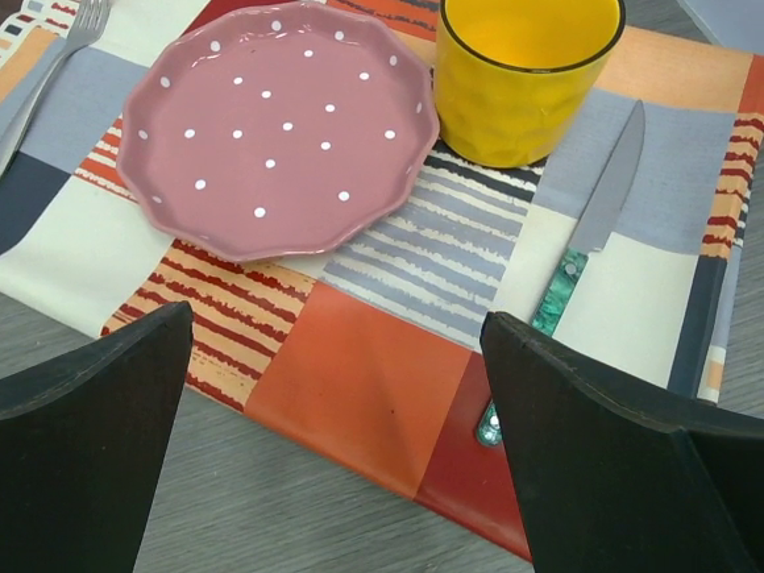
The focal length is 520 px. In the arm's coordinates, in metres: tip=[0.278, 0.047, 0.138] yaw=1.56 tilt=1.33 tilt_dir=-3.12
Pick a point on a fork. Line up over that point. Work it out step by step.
Fork: pixel (92, 16)
Spot straight below the gripper: (367, 402)
Gap right in the picture ≈ -0.208 m
Gap up in the picture ≈ 0.291 m
Picture right, in the arm's axes = (cos(yaw), sin(yaw)) = (cos(1.56), sin(1.56)) = (0.011, 1.000)
Picture up, in the arm's axes = (-sin(yaw), cos(yaw)) = (-1.000, 0.011)
Move = gap right * picture right + gap up * picture up = -0.208 * (0.011, 1.000) + 0.291 * (-1.000, 0.011) = (-0.293, -0.205) m
Target = tip + move = (0.278, 0.047) + (-0.293, -0.205) = (-0.015, -0.158) m
Distance to move = sqrt((-0.293)^2 + (-0.205)^2) = 0.358 m
Already lined up (within 0.02 m)? 0.358 >= 0.02, so no
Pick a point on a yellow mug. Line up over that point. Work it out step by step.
Yellow mug: pixel (531, 17)
Spot straight below the gripper: (367, 402)
Gap right in the picture ≈ 0.101 m
Gap up in the picture ≈ 0.209 m
Picture right, in the arm's axes = (cos(yaw), sin(yaw)) = (cos(1.56), sin(1.56)) = (0.011, 1.000)
Picture up, in the arm's axes = (-sin(yaw), cos(yaw)) = (-1.000, 0.011)
Move = gap right * picture right + gap up * picture up = 0.101 * (0.011, 1.000) + 0.209 * (-1.000, 0.011) = (-0.208, 0.103) m
Target = tip + move = (0.278, 0.047) + (-0.208, 0.103) = (0.070, 0.150) m
Distance to move = sqrt((-0.208)^2 + 0.103^2) = 0.232 m
Already lined up (within 0.02 m)? 0.232 >= 0.02, so no
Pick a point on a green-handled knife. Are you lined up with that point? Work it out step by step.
Green-handled knife: pixel (603, 207)
Spot straight below the gripper: (367, 402)
Gap right in the picture ≈ 0.137 m
Gap up in the picture ≈ 0.108 m
Picture right, in the arm's axes = (cos(yaw), sin(yaw)) = (cos(1.56), sin(1.56)) = (0.011, 1.000)
Picture up, in the arm's axes = (-sin(yaw), cos(yaw)) = (-1.000, 0.011)
Move = gap right * picture right + gap up * picture up = 0.137 * (0.011, 1.000) + 0.108 * (-1.000, 0.011) = (-0.106, 0.138) m
Target = tip + move = (0.278, 0.047) + (-0.106, 0.138) = (0.172, 0.185) m
Distance to move = sqrt((-0.106)^2 + 0.138^2) = 0.174 m
Lined up (within 0.02 m)? 0.174 >= 0.02, so no
